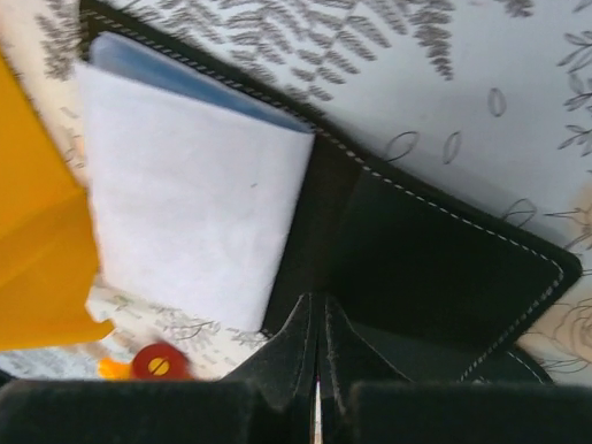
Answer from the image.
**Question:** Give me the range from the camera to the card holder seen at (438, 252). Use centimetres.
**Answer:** around 11.3 cm

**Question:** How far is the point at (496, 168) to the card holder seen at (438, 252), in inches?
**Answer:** around 1.0 in

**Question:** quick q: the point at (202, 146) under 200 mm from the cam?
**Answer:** yep

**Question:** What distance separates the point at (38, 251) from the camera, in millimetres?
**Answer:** around 175 mm

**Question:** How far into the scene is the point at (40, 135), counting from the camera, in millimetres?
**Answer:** around 184 mm

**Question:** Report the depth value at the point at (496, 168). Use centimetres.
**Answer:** around 10.8 cm

